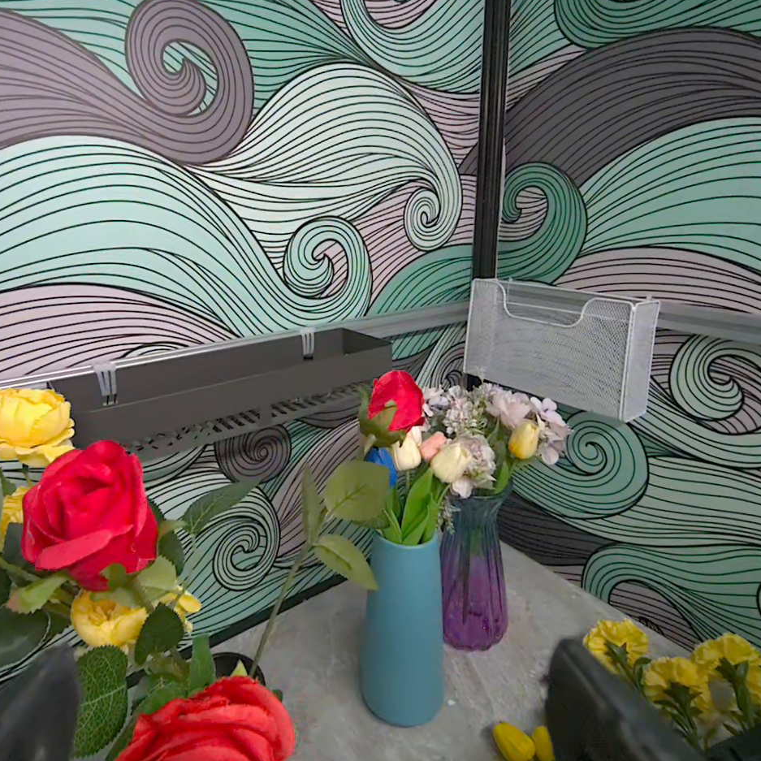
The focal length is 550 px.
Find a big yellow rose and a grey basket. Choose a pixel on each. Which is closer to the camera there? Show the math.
Big yellow rose: at (25, 425), depth ≈ 33.1 cm
Grey basket: at (561, 344), depth ≈ 79.2 cm
Depths: 33.1 < 79.2
Closer to the camera: big yellow rose
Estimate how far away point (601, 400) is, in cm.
75.4
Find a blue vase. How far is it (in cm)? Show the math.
Location: (404, 649)
Edges: (399, 545), (403, 726)
Size in pixels = sqrt((403 - 399)^2 + (726 - 545)^2) = 181 px
Real size ≈ 21.1 cm
Distance = focal length * real size / size in pixels = 550 * 21.1 / 181 = 64.1 cm
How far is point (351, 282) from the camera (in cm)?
83.6
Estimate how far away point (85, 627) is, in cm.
28.2
